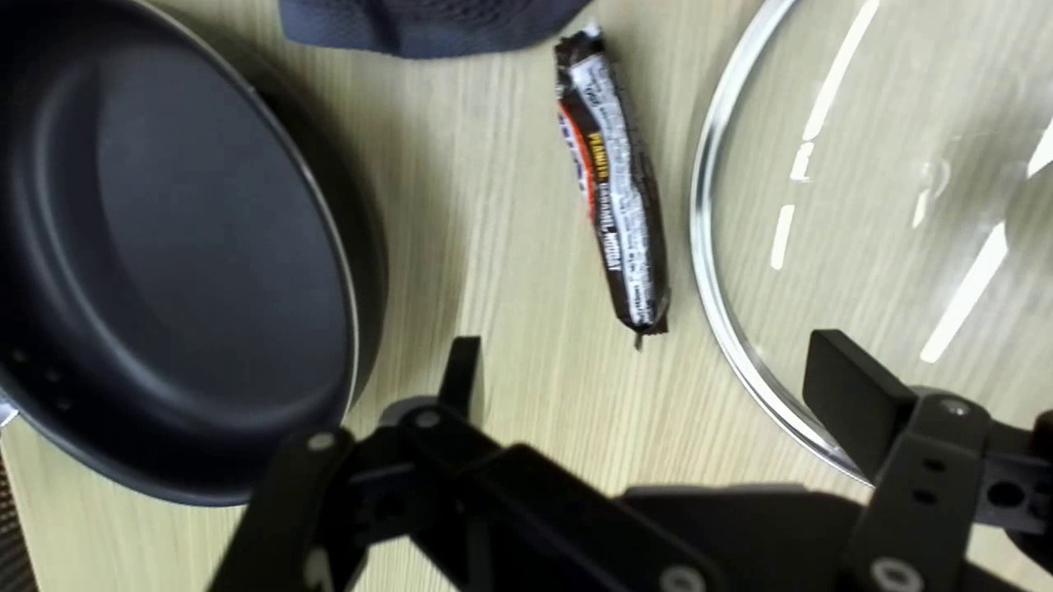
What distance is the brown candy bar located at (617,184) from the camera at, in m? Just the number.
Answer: 0.253
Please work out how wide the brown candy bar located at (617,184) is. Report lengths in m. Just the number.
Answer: 0.032
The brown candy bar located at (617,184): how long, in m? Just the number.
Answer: 0.135
